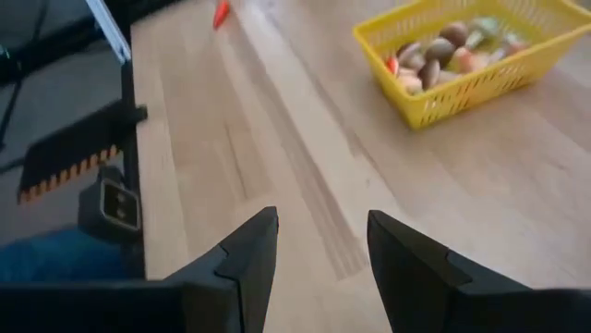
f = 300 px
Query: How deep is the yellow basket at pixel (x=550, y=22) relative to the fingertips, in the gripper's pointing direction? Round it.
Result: 7 inches
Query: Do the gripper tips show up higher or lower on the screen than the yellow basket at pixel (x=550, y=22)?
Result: lower
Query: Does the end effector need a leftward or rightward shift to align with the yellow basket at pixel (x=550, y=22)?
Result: right
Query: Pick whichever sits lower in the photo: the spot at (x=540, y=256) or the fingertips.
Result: the spot at (x=540, y=256)
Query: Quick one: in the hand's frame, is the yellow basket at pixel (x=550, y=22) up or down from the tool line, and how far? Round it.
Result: 3 inches up
